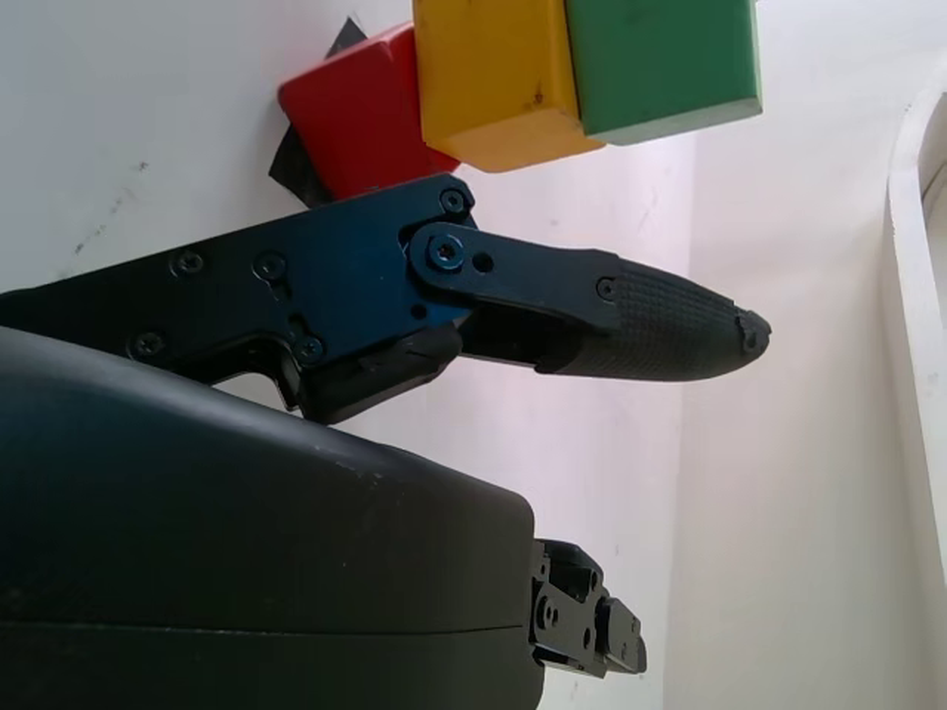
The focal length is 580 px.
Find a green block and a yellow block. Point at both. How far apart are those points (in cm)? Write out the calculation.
Green block: pixel (666, 67), depth ≈ 15.8 cm
Yellow block: pixel (494, 59), depth ≈ 16.5 cm
Difference across the image ≈ 4.7 cm
Depth difference = 16.5 − 15.8 = 0.7 cm
Total distance = √(difference across the image² + depth difference²) = √(4.7² + 0.7²) = 4.8 cm
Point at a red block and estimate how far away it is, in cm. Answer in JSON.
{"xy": [352, 110], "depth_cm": 18.3}
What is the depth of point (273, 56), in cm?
19.2
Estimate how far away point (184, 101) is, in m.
0.164
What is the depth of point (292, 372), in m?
0.083
